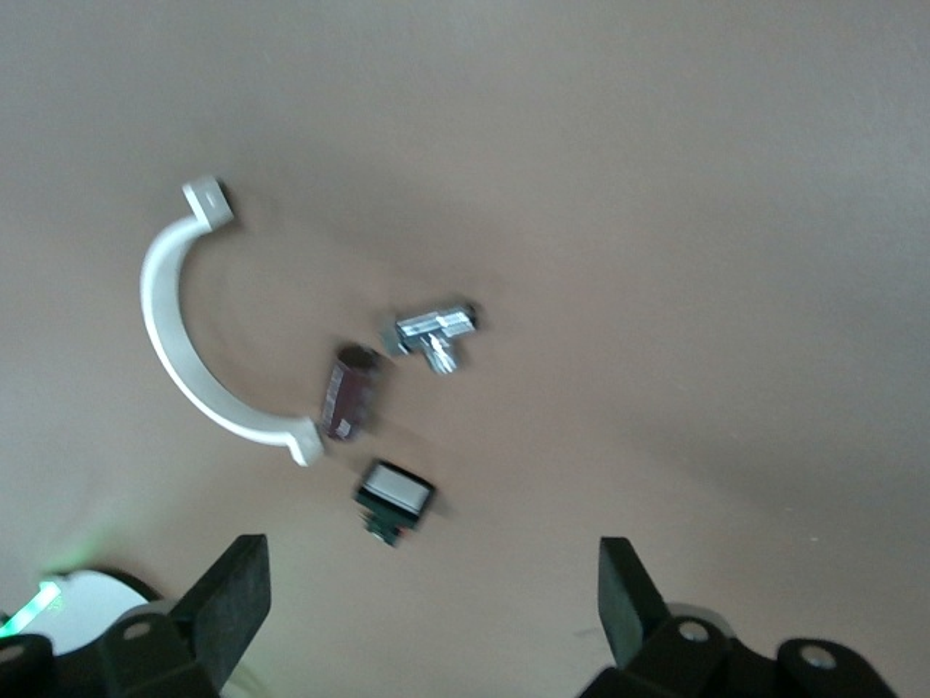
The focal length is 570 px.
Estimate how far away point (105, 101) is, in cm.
35.4
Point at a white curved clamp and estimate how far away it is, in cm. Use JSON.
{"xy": [182, 342], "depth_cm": 41.2}
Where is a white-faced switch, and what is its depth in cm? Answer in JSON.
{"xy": [391, 496], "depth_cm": 38.8}
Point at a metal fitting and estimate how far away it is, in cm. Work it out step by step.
Pixel: (435, 333)
Opposite edges: (426, 313), (440, 372)
Apparent span = √((440 - 426)² + (372 - 313)²) = 61 px
Physical span ≈ 3.8 cm
Distance = focal length · physical span / apparent span = 570 · 3.8 / 61 = 35.5 cm
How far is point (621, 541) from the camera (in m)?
0.15
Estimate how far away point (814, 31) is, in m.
0.24
